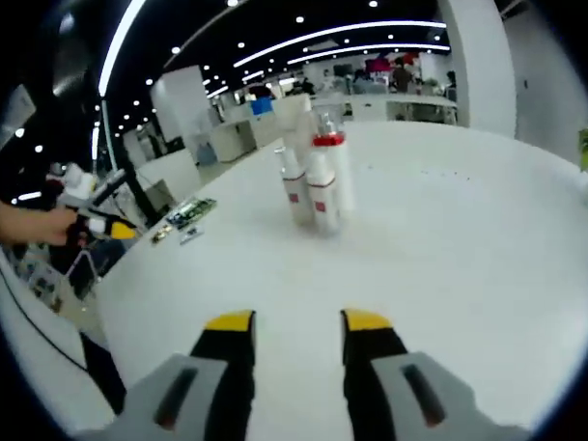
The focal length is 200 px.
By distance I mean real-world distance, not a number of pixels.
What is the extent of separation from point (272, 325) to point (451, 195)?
34.5 centimetres

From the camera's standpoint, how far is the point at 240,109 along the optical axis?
115.13 inches

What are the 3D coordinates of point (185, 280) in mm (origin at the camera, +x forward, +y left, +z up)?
(272, 168, -92)

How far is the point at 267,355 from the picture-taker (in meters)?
0.161

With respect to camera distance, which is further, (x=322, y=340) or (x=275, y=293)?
(x=275, y=293)

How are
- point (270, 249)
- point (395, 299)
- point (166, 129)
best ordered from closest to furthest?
point (395, 299) → point (270, 249) → point (166, 129)

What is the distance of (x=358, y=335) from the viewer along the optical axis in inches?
3.27

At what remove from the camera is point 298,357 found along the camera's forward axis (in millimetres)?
154

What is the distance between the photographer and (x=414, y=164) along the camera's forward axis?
0.390 m

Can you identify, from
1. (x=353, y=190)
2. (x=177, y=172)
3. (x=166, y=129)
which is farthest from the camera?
(x=166, y=129)

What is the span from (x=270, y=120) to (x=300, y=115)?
104.28 inches

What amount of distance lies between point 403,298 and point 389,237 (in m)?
0.093

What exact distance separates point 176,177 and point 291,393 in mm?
2071

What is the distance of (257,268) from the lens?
0.260 metres

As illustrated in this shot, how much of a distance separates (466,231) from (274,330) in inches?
10.99

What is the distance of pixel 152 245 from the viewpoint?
0.390 m

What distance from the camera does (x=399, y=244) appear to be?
230mm

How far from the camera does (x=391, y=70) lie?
10.294 feet

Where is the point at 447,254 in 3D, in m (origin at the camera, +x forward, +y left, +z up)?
(0.192, -0.186, -0.041)

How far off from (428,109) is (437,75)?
3332 millimetres

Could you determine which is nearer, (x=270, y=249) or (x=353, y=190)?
(x=270, y=249)

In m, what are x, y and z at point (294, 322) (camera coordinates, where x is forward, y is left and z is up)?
(0.186, 0.000, -0.103)

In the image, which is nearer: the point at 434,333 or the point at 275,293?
the point at 434,333
